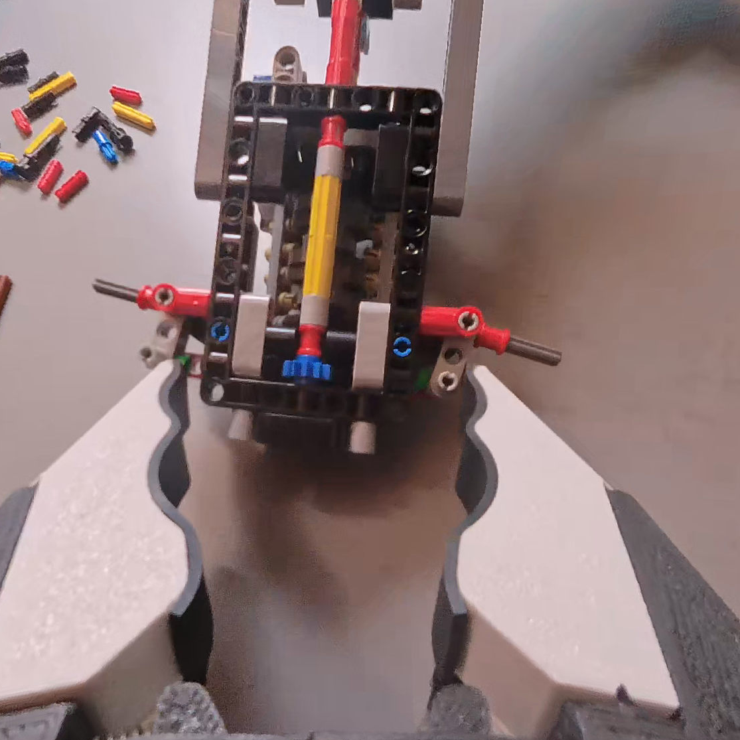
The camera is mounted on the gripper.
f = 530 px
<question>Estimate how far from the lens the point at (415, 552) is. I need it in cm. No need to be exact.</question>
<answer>about 15 centimetres</answer>
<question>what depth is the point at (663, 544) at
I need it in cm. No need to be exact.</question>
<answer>about 8 centimetres</answer>
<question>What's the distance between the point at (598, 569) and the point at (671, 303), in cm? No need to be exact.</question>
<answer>about 13 centimetres</answer>
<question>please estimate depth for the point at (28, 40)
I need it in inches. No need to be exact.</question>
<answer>about 11 inches</answer>
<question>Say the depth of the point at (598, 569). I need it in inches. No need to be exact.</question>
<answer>about 3 inches</answer>
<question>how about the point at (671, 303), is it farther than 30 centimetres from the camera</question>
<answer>no</answer>
